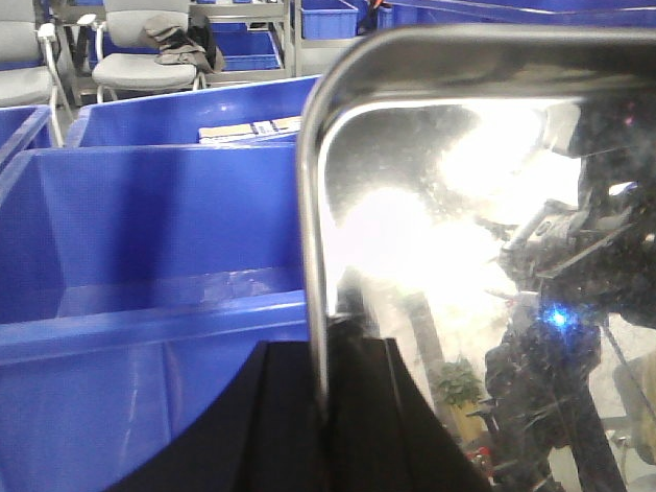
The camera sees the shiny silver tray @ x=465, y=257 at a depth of 170 mm.
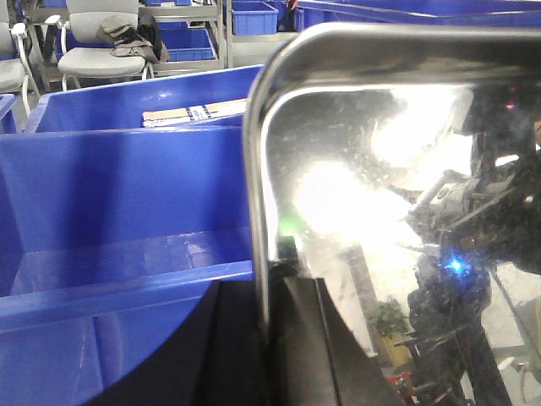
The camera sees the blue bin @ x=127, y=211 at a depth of 592 mm.
